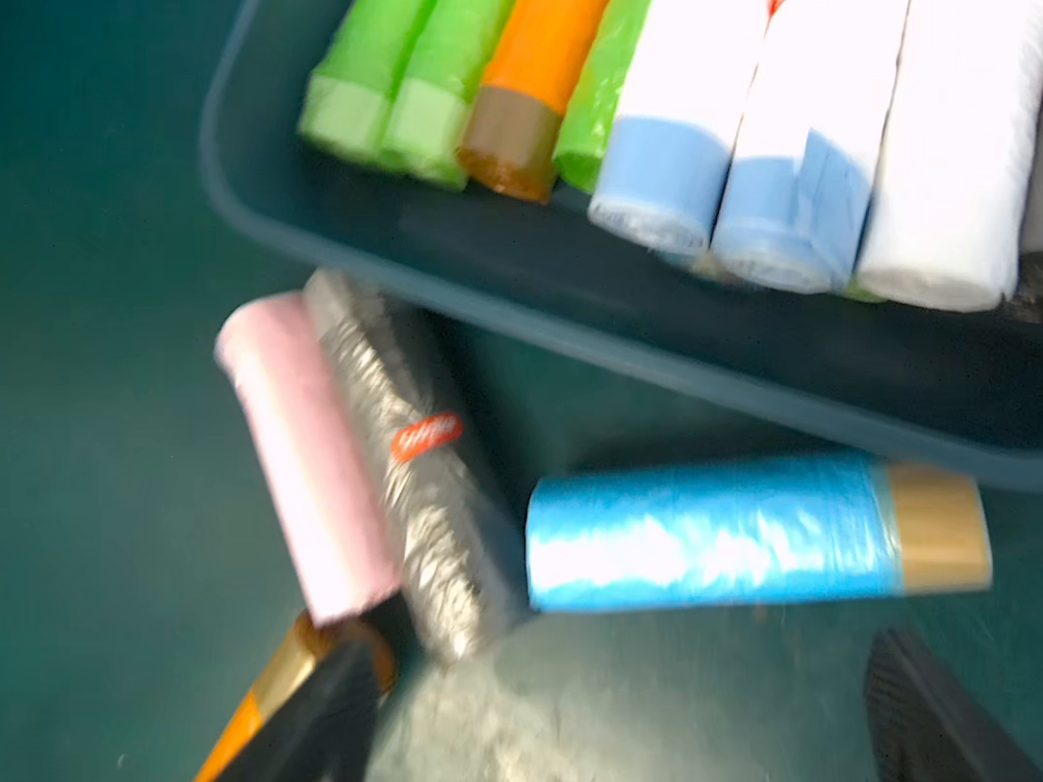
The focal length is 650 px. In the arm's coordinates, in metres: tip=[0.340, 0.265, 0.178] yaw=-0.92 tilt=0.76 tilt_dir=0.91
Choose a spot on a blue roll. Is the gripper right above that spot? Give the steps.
Blue roll: at (710, 532)
Going straight down, the gripper lands at: (695, 593)
Offset right in the picture ≈ 0.006 m
Offset up in the picture ≈ 0.018 m
Picture right, in the arm's axes = (cos(yaw), sin(yaw)) = (cos(-0.92), sin(-0.92)) = (0.606, -0.796)
Picture up, in the arm's axes = (-sin(yaw), cos(yaw)) = (0.796, 0.606)
Move = offset right × picture right + offset up × picture up = 0.006 × (0.606, -0.796) + 0.018 × (0.796, 0.606) = (0.018, 0.006) m
New position = tip + move = (0.340, 0.265) + (0.018, 0.006) = (0.358, 0.271) m
Distance to move = √(0.018² + 0.006²) = 0.019 m
Lined up (within 0.02 m)? 0.019 < 0.02, so yes
